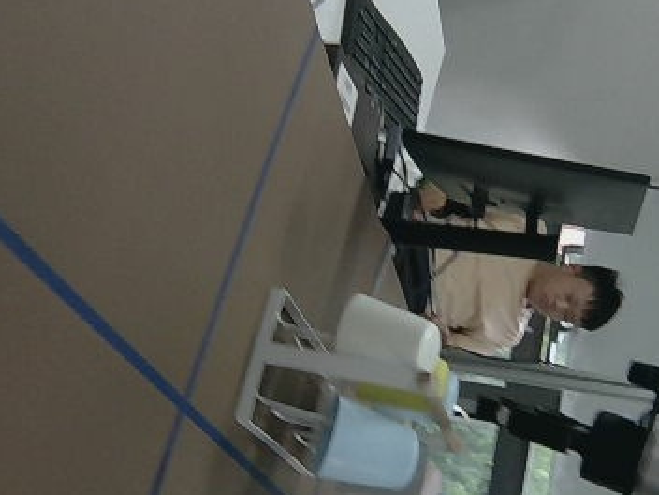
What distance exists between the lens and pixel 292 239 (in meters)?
0.723

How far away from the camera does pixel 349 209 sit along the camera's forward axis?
0.837m

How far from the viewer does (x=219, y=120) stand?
2.023ft

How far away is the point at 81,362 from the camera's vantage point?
48.2cm

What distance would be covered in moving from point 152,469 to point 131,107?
21.7 cm

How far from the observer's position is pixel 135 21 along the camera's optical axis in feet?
1.757

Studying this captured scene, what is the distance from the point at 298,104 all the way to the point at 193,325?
232mm

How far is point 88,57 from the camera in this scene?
49.7 centimetres

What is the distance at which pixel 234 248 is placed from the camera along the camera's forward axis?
2.078ft

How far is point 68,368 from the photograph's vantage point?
47.3 cm

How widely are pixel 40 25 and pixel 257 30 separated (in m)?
0.228

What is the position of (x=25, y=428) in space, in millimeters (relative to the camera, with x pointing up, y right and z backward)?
(-90, -150, -444)

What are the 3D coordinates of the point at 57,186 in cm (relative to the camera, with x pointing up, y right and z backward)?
(3.1, -14.1, -47.1)

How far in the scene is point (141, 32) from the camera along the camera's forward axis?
53.9 centimetres

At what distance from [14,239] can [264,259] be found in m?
0.258

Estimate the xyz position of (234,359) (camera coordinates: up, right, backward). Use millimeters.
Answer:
(-81, -68, -636)

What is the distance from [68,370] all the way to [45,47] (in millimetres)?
167

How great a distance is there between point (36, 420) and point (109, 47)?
0.210 metres
